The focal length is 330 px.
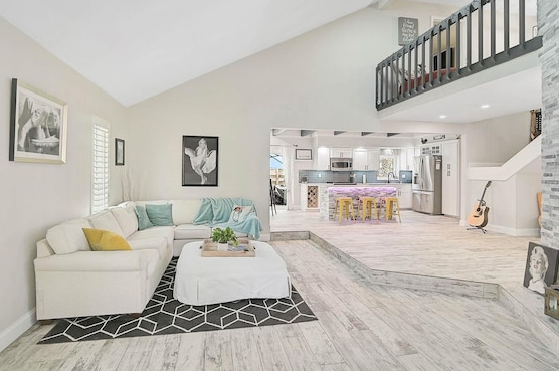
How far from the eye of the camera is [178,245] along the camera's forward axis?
16.7 feet

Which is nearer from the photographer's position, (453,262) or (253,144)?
(453,262)

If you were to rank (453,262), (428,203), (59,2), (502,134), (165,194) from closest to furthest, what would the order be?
1. (59,2)
2. (453,262)
3. (165,194)
4. (502,134)
5. (428,203)

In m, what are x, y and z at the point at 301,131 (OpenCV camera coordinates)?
(0.60, -1.53, 9.16)

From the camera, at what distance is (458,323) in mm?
3080

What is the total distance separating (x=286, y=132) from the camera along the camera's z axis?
937 cm

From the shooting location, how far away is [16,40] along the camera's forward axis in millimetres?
2594

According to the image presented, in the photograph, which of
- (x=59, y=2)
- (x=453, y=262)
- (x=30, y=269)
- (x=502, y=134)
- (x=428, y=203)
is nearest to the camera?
(x=59, y=2)

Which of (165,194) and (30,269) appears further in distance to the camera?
(165,194)

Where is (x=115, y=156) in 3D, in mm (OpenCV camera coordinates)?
(-2659, -475, 5197)

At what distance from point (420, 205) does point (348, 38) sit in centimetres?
559

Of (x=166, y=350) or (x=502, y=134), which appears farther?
(x=502, y=134)

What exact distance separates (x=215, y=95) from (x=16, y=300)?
4.45 m

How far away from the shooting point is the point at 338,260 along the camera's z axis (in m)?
5.14

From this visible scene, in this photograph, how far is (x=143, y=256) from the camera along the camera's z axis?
120 inches

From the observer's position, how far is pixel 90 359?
2.39m

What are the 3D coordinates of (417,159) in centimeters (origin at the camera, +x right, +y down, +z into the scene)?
(423, -81, 1015)

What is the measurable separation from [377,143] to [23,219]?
971 centimetres

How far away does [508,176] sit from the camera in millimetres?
6575

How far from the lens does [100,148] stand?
15.0 feet

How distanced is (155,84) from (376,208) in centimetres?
583

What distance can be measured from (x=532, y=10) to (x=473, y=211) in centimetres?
490

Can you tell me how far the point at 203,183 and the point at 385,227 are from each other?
402 cm
